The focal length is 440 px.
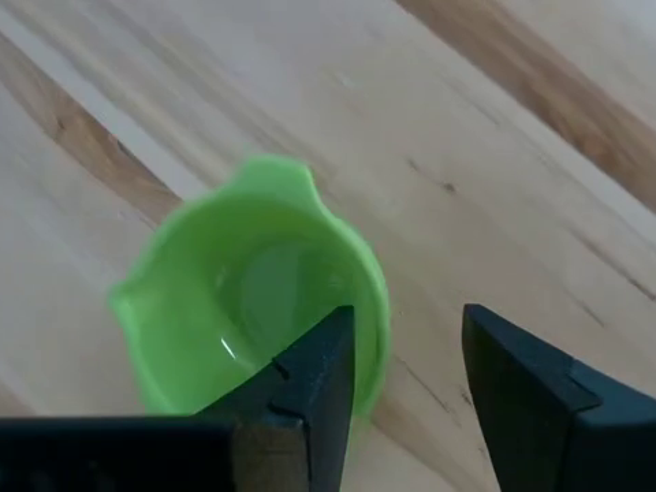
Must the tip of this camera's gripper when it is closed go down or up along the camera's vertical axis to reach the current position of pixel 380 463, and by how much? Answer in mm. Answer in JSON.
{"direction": "down", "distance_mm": 48}

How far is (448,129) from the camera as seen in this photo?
12.6 cm

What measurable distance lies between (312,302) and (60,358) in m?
0.095

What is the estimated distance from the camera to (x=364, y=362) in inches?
5.14

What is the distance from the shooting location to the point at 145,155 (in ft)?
0.496

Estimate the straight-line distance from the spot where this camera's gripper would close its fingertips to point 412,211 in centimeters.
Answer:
3.7

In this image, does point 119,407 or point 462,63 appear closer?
point 462,63

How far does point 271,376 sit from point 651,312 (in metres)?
0.107

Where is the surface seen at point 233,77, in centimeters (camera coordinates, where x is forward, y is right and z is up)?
(14.2, -2.9, 5.3)

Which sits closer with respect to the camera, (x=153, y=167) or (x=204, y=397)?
(x=204, y=397)

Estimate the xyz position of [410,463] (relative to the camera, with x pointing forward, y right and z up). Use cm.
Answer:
(13.2, 2.5, -6.6)

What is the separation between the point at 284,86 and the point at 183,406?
0.096 m

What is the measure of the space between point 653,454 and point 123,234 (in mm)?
153

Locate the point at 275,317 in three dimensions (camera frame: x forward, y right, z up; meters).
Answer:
(0.139, -0.016, -0.022)

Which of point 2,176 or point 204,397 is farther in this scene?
point 2,176

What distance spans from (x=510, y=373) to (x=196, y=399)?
3.34 inches

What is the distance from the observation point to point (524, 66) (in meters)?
0.120

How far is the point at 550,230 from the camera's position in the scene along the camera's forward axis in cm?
12.0

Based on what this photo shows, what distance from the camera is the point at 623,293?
0.115 meters

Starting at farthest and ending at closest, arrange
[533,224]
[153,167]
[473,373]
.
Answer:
1. [153,167]
2. [533,224]
3. [473,373]

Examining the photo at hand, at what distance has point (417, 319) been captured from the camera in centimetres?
13.0

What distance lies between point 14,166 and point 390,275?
13.7 centimetres

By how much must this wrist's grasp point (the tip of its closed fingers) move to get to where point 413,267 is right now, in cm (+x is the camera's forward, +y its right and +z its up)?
(2.2, 0.5, 1.3)

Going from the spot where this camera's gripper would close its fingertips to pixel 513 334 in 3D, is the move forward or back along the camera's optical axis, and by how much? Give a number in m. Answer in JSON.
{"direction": "back", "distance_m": 0.023}

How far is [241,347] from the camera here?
140mm

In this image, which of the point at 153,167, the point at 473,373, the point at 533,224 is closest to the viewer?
the point at 473,373

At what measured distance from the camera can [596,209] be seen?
0.116 metres
